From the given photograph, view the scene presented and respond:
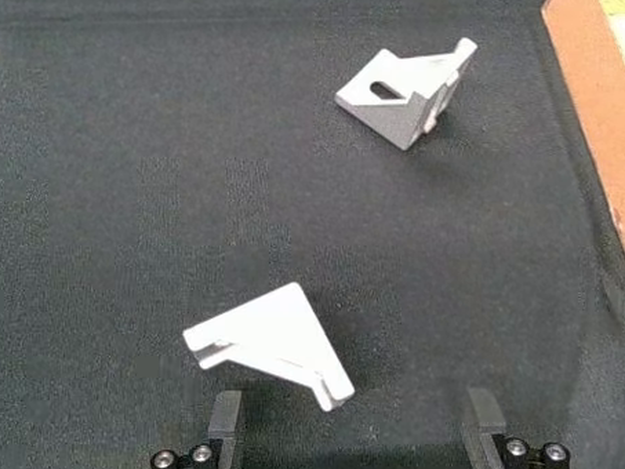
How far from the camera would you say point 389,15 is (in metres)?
0.267

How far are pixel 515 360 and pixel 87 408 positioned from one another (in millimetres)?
158

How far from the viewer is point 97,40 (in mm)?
247

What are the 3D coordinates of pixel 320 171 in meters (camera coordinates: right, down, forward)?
(0.004, -0.027, 0.231)

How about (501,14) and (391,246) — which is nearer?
(391,246)

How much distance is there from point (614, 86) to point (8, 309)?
25.6 cm

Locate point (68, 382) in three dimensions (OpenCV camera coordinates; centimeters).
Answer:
(-8.6, 5.3, 19.2)

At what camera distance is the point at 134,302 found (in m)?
0.205

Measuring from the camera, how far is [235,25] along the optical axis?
0.257 m

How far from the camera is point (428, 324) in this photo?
211mm

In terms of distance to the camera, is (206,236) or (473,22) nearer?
(206,236)

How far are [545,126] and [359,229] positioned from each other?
0.104 m

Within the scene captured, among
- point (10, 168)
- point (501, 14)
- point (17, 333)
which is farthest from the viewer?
point (501, 14)

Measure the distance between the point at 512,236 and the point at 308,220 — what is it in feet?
0.282

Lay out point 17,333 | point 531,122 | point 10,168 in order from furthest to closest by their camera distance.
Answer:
point 531,122 > point 10,168 > point 17,333

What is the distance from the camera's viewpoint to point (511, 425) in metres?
0.199

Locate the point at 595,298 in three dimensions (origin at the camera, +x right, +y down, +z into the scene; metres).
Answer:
(0.115, 0.026, 0.220)

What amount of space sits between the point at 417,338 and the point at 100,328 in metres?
0.119

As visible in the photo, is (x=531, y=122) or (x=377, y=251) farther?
(x=531, y=122)

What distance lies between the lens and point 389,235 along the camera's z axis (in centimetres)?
22.3

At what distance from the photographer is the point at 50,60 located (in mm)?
241

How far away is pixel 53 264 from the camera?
0.207 m

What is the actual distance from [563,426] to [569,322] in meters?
0.040
